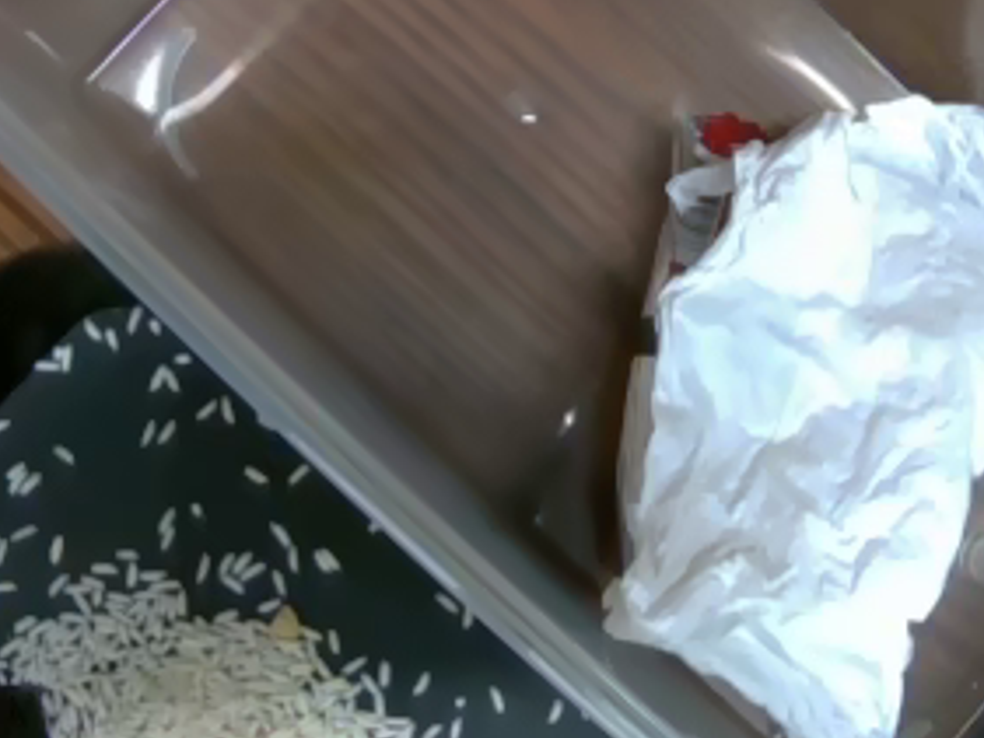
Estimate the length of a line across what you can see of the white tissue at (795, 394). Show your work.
True size ~ 8.0 cm
Opposite edges: (656, 321), (972, 487)
Apparent size = sqrt((972 - 656)**2 + (487 - 321)**2) = 357 px
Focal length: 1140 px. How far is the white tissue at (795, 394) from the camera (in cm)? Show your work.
Distance from the camera = focal length * true size / apparent size = 1140 * 8.0 / 357 = 25.5 cm
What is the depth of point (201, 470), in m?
0.286
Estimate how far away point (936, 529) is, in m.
0.249
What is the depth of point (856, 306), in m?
0.269
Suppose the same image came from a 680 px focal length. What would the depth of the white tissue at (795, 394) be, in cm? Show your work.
Distance from the camera = focal length * true size / apparent size = 680 * 8.0 / 357 = 15.2 cm
